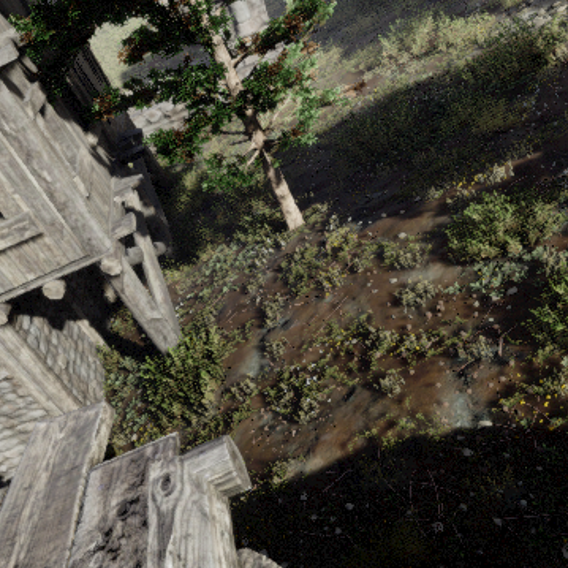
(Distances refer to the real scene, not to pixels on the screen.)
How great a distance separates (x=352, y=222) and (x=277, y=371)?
365 centimetres

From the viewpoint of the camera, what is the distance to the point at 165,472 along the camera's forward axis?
2.17 metres

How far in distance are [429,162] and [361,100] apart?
474cm

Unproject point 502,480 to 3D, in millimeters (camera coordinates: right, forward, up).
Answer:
(2197, 5091, -2013)

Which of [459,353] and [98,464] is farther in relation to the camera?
[459,353]

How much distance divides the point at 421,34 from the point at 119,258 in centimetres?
1139

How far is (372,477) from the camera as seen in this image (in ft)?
18.6

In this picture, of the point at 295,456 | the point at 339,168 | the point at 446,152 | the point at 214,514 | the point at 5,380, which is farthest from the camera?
the point at 339,168

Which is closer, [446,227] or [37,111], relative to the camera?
[37,111]

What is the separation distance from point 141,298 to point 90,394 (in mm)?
2867

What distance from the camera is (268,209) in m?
12.5

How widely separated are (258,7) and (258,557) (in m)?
20.9

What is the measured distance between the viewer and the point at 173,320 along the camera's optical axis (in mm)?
9452

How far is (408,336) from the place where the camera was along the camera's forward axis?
287 inches

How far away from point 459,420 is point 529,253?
2753 millimetres

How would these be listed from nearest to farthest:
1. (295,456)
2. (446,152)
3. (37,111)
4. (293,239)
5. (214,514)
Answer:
(214,514), (295,456), (37,111), (446,152), (293,239)

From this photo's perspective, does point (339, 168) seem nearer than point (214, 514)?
No

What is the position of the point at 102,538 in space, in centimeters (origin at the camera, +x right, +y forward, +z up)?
(-76, 193, -107)

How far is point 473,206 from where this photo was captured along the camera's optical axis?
7.68 meters

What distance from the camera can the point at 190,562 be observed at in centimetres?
173

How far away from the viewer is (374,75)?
15.8 meters

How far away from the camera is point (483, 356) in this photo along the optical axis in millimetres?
6372

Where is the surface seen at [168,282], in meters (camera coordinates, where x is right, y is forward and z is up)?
(-2.96, 12.75, -0.03)
